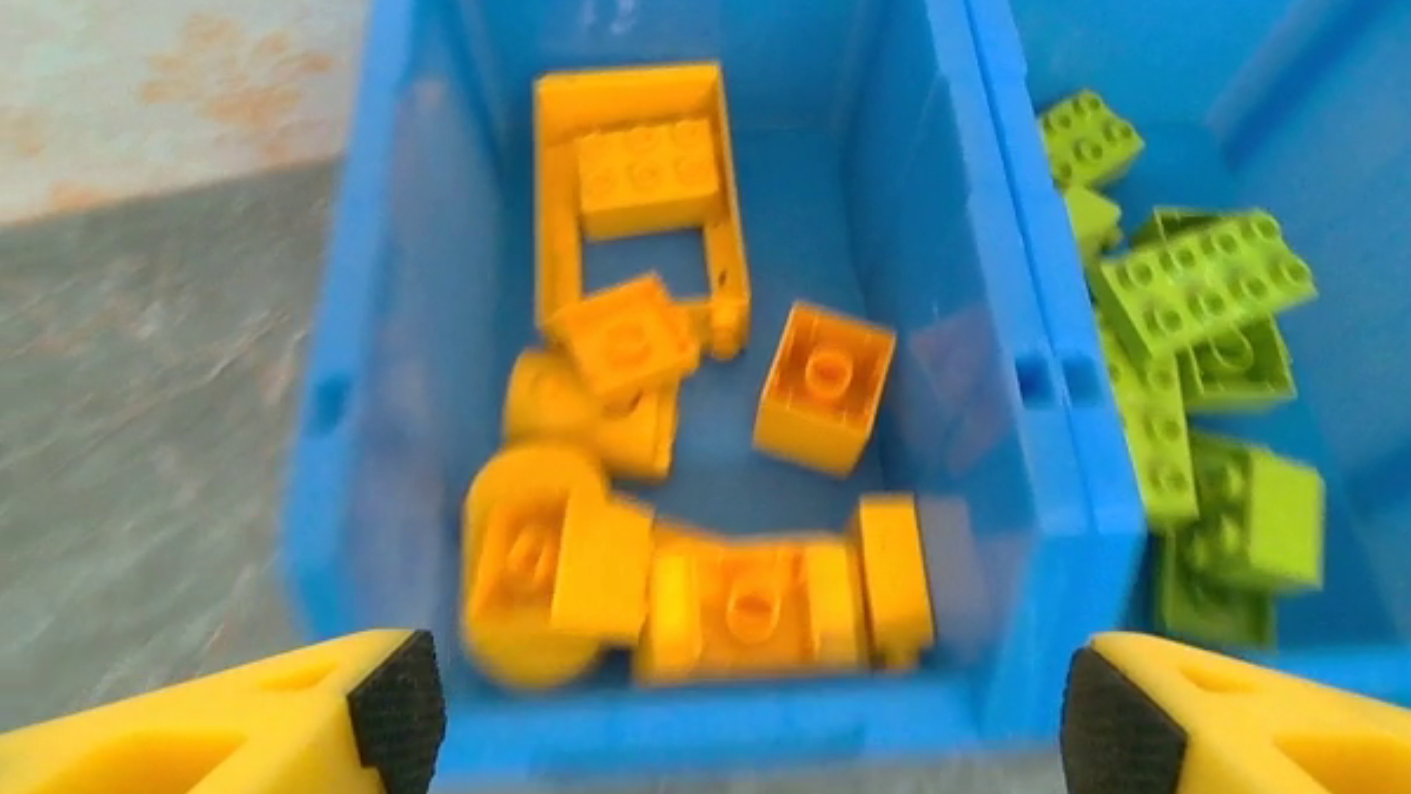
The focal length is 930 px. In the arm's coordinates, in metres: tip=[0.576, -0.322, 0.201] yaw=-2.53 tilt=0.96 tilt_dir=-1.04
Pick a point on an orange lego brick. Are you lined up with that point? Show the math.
Orange lego brick: pixel (816, 413)
Where the gripper would land, going straight down: (696, 770)
Gap right in the picture ≈ 0.033 m
Gap up in the picture ≈ 0.094 m
Picture right, in the arm's axes = (cos(yaw), sin(yaw)) = (cos(-2.53), sin(-2.53)) = (-0.819, -0.574)
Picture up, in the arm's axes = (-sin(yaw), cos(yaw)) = (0.574, -0.819)
Move = gap right × picture right + gap up × picture up = 0.033 × (-0.819, -0.574) + 0.094 × (0.574, -0.819) = (0.027, -0.096) m
New position = tip + move = (0.576, -0.322) + (0.027, -0.096) = (0.603, -0.418) m
Length of the move = √(0.027² + (-0.096)²) = 0.100 m
Lined up (within 0.02 m)? 0.100 ≥ 0.02, so no
